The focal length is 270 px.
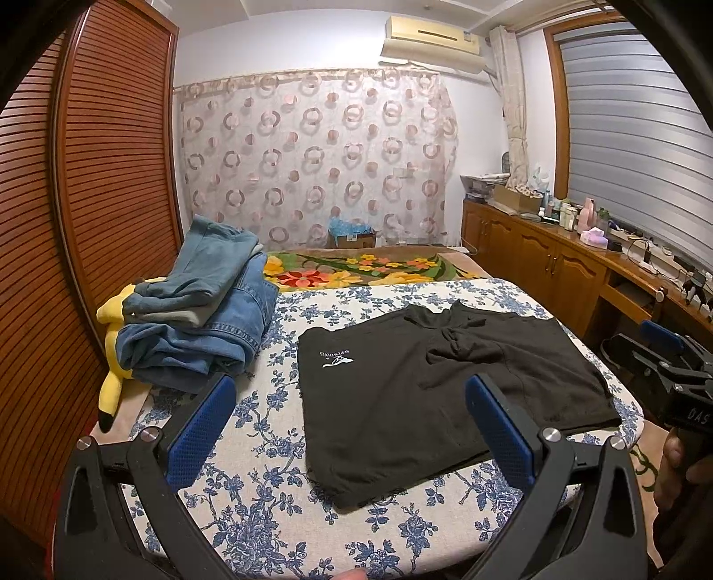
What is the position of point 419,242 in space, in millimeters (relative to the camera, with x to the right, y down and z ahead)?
(591, -489, 2261)

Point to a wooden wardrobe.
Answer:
(90, 200)

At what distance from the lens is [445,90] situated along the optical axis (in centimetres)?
170.4

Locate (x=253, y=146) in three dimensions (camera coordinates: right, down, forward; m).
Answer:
(-0.740, -1.180, 1.800)

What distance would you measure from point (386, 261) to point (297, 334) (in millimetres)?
1085

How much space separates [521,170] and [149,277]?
8.221 ft

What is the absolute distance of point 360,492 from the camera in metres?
0.18

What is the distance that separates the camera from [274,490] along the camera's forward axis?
192 millimetres

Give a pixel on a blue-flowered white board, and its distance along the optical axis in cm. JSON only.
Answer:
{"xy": [267, 491], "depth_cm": 19.1}

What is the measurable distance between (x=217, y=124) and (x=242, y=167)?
455mm

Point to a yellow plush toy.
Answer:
[110,357]

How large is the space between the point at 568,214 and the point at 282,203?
6.878 feet

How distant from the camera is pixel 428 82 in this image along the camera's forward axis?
5.467 ft

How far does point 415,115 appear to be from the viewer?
180.7cm

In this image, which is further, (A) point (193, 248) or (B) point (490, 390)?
(A) point (193, 248)

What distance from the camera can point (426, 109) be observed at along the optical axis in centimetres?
178.1

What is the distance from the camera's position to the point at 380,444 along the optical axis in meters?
0.23

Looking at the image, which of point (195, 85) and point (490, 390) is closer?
point (490, 390)

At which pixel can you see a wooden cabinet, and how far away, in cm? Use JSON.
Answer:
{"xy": [562, 255], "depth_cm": 117.9}

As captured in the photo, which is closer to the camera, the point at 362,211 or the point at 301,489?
the point at 301,489

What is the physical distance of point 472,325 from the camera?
0.40 meters
